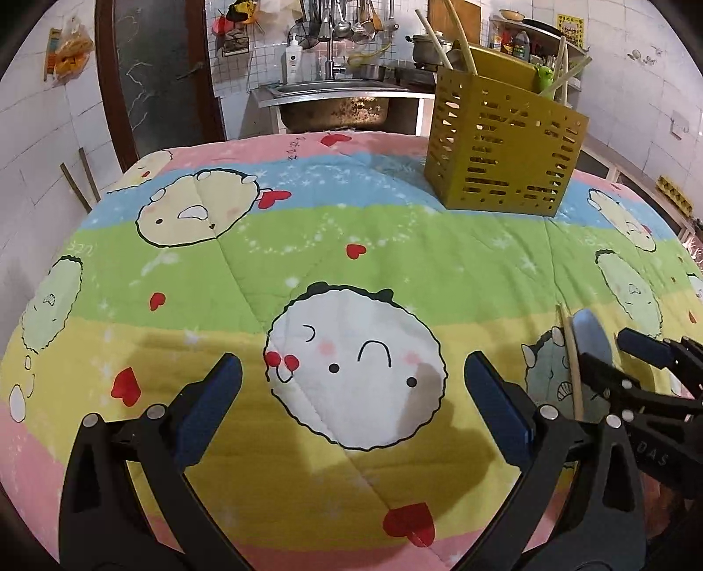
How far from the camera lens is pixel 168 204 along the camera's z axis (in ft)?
0.763

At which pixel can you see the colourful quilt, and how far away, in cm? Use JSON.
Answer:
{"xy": [351, 245], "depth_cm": 19.3}

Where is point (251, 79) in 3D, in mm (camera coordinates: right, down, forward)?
(-505, -1008, 1025)

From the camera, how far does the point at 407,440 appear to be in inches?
4.21

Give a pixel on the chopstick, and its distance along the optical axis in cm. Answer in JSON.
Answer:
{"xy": [574, 365], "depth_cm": 12.0}

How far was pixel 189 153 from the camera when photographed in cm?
33.4

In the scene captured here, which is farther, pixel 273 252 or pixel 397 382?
pixel 273 252

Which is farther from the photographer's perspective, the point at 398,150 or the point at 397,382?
the point at 398,150

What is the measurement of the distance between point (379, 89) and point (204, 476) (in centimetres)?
110.9

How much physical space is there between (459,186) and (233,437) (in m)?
0.252

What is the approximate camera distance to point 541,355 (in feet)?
0.432

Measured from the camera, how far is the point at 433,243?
0.196m

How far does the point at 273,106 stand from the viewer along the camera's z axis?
74.7 centimetres

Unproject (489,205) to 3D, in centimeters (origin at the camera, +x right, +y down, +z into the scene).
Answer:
(13.6, -7.4, 23.8)

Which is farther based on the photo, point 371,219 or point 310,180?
point 310,180

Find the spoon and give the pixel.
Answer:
[593,336]

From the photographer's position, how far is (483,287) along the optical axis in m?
0.169

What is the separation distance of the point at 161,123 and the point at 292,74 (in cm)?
74.3

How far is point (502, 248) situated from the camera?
19.7 cm

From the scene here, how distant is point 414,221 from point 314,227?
8.1 cm
